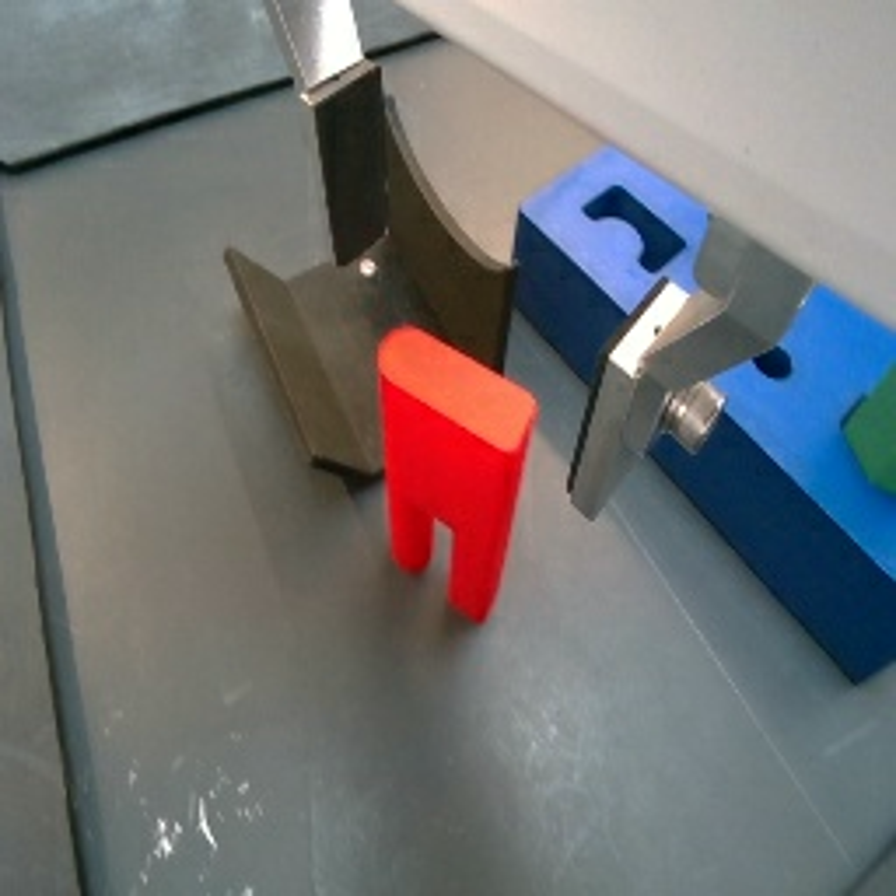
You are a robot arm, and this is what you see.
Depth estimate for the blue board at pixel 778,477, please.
227 millimeters
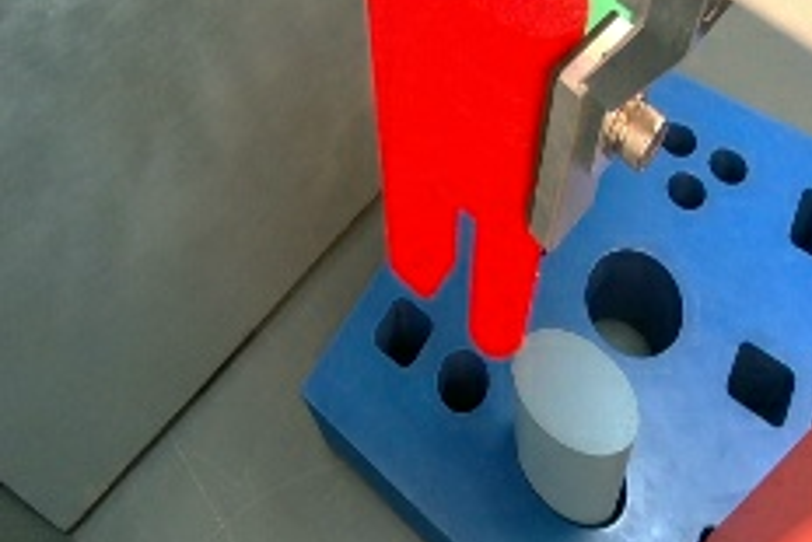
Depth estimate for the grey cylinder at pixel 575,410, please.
179 millimeters
